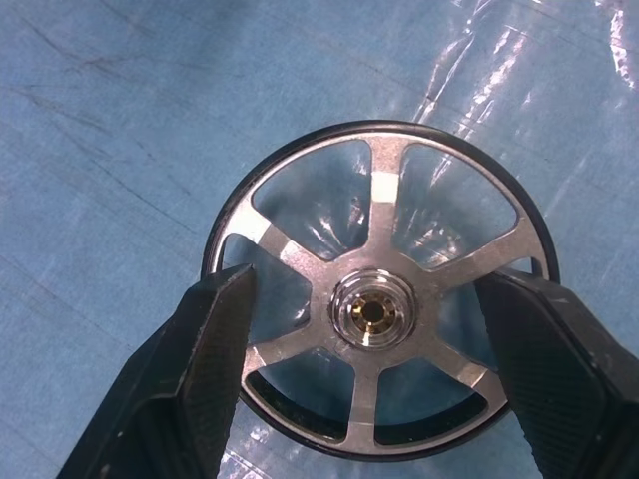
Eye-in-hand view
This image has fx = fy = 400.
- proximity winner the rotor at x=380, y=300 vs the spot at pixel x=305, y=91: The rotor at x=380, y=300
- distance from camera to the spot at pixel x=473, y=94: 11.8 cm
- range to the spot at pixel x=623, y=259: 11.0 cm
